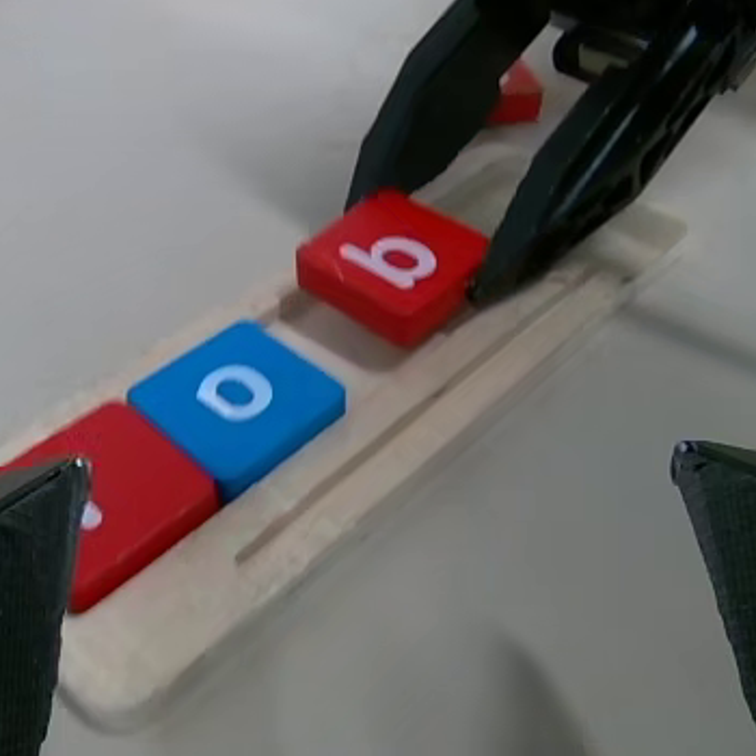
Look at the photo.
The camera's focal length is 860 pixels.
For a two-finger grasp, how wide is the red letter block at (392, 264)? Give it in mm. 34 mm or so.
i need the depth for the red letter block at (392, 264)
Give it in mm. 176 mm or so.
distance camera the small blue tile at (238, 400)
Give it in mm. Around 159 mm.
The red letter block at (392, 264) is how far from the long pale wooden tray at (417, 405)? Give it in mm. It comes to 32 mm.
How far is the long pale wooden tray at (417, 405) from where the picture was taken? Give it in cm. Around 16.5 cm.
